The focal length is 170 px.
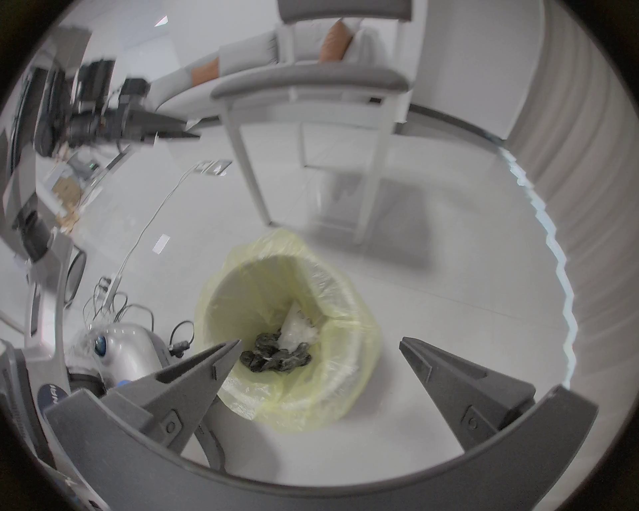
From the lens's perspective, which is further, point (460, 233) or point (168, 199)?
point (168, 199)

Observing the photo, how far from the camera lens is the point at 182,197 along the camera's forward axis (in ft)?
2.44

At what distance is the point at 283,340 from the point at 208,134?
5.792ft

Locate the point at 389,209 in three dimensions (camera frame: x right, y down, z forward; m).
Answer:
(0.268, -0.177, 0.614)

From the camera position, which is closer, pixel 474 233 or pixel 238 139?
pixel 238 139

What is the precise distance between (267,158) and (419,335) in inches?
40.52

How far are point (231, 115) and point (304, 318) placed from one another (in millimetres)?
477

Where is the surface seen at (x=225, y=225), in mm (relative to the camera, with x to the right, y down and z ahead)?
(-367, -119, 621)

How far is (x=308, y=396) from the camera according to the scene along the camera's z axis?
170 millimetres

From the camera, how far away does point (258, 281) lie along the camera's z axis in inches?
11.02

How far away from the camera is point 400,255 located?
0.52m

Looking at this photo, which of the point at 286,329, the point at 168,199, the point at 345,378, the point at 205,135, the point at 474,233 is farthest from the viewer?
the point at 205,135

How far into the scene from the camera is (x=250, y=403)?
0.514ft

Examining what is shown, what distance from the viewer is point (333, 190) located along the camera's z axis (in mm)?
676

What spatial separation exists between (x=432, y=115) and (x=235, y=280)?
6.682 ft

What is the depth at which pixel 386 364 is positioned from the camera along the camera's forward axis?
37.5 cm

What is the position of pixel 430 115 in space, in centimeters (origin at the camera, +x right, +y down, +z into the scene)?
(105.1, -133.4, 116.2)

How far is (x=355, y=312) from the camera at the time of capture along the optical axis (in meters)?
0.21

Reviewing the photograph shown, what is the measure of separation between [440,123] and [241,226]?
1.88m

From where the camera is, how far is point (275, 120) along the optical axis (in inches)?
10.83

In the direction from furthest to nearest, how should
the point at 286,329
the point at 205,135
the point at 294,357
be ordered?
1. the point at 205,135
2. the point at 286,329
3. the point at 294,357

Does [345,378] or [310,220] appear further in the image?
[310,220]

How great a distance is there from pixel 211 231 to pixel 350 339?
656 millimetres
